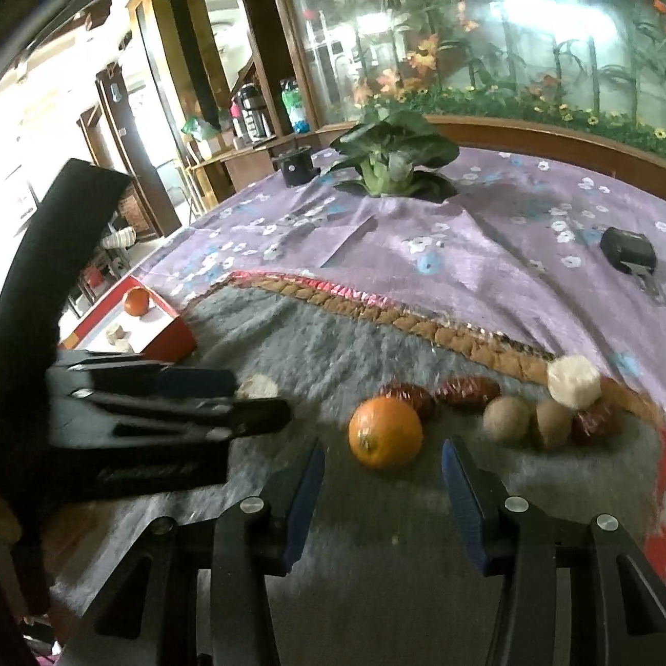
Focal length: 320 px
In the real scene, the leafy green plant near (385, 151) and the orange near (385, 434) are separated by 31.8 centimetres, point to point.
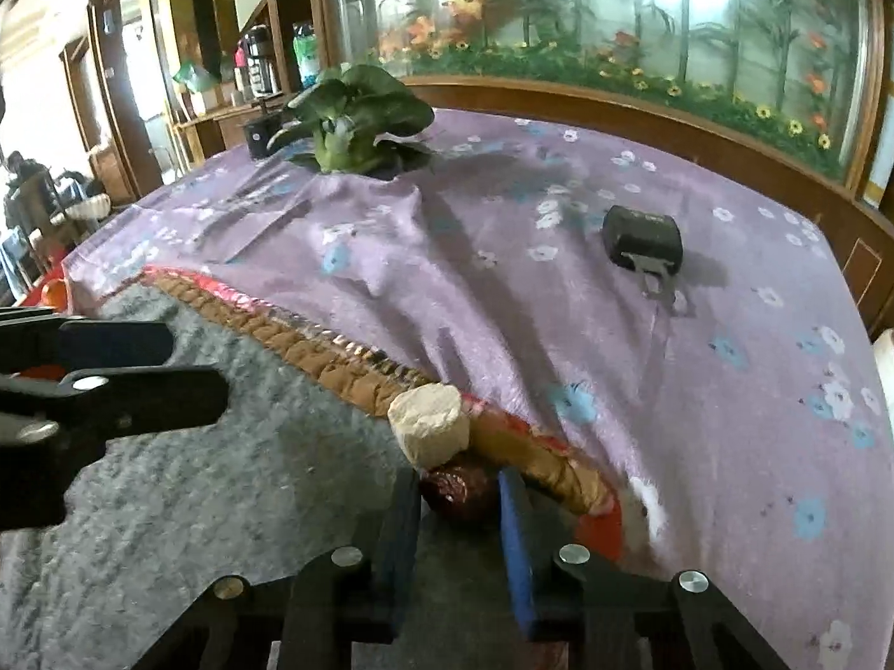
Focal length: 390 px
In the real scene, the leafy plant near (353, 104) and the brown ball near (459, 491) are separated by 33.2 centimetres, point to point.
